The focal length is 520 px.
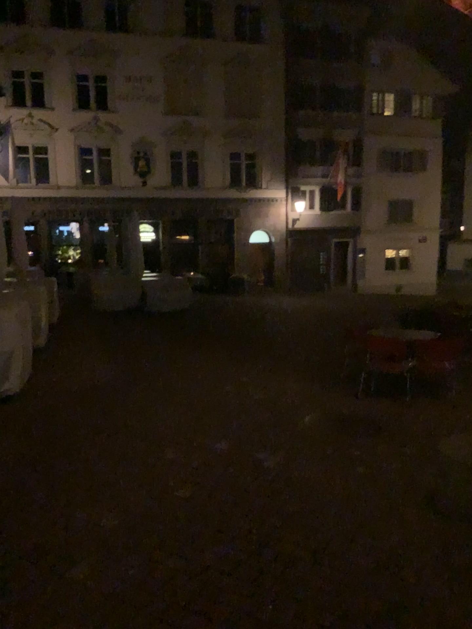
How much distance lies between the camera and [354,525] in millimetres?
3074

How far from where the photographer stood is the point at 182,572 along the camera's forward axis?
2.53m

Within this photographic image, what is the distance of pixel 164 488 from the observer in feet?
11.2

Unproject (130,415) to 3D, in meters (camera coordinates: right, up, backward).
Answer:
(-0.97, -1.00, -4.86)

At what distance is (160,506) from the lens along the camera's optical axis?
3.18 meters

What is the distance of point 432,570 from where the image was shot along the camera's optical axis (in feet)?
8.77

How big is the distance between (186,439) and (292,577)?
75.9 inches

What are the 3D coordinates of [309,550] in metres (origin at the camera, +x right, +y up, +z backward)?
(0.40, -1.29, -2.79)

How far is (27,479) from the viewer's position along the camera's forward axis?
11.4 feet

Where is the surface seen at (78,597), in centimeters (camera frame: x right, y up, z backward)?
(-69, -128, -232)

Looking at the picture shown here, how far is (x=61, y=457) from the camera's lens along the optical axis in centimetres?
385

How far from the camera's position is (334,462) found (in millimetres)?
4035

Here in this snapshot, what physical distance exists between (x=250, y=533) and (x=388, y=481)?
4.17 ft

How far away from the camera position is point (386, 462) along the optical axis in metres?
4.07
